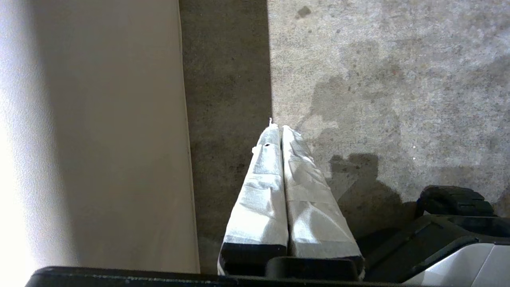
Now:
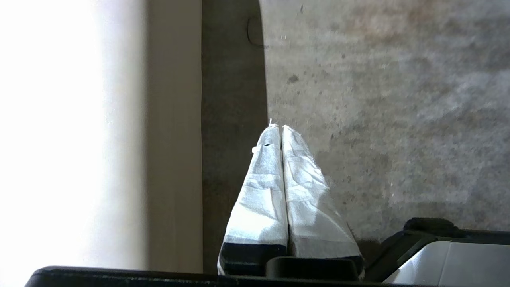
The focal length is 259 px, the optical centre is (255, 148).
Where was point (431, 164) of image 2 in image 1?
[466, 122]
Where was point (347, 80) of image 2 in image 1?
[374, 13]
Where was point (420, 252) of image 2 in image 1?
[455, 254]
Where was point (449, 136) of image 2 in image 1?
[496, 88]
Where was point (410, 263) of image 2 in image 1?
[441, 265]
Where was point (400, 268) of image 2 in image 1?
[427, 269]
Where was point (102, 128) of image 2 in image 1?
out of view
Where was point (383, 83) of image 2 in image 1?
[423, 16]
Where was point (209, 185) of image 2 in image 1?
[203, 148]
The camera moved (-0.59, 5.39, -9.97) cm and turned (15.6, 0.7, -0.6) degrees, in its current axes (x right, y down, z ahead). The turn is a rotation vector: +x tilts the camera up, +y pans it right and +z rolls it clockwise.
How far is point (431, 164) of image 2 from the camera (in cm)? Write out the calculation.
Same point in image 1: (466, 122)
Lens distortion: small
Corrected for the turn = (466, 122) rotated by (-15.6, -0.7, 0.6) degrees = (463, 195)
Disparity in x = 463 - 431 = 32 px
Pixels from centre = 463 - 255 = 208 px
Depth = (focal length * move right - pixels from centre * move ahead) / disparity = (259 * (-0.59) - 208 * (-9.97)) / 32 = (-152.81 - (-2073.76)) / 32 = 1920.95 / 32 = 60.0 cm
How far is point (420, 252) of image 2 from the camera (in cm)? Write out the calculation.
Same point in image 1: (455, 254)
Lens distortion: small
Corrected for the turn = (455, 254) rotated by (-15.6, -0.7, 0.6) degrees = (482, 350)
Disparity in y = 350 - 252 = 98 px
Pixels from centre = 350 - 148 = 202 px
Depth = (focal length * move down - pixels from centre * move ahead) / disparity = (259 * 5.39 - 202 * (-9.97)) / 98 = (1396.01 - (-2013.94)) / 98 = 3409.95 / 98 = 34.8 cm
